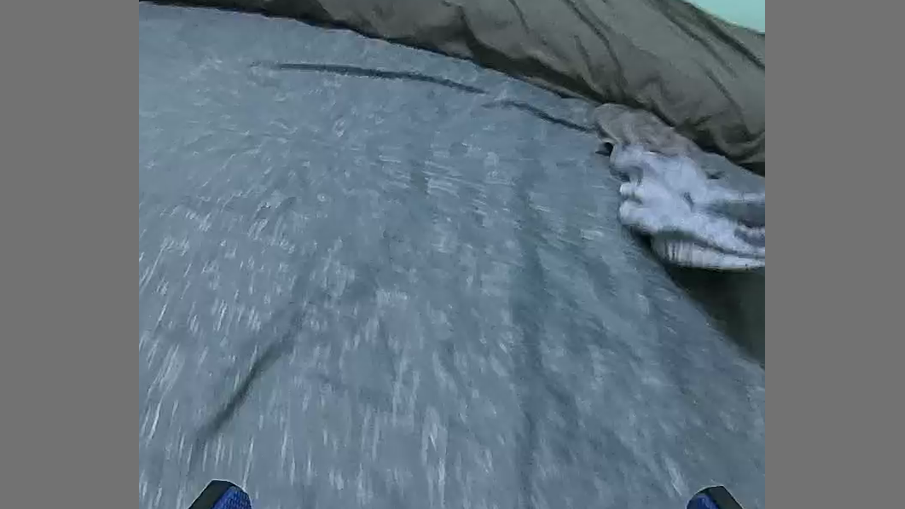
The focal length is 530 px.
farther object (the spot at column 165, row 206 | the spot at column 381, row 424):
The spot at column 165, row 206
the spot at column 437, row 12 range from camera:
0.606m
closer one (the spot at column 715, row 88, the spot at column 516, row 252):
The spot at column 516, row 252
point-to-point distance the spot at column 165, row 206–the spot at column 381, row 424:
0.195m
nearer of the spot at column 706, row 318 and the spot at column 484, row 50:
The spot at column 706, row 318
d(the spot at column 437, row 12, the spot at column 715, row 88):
0.381m
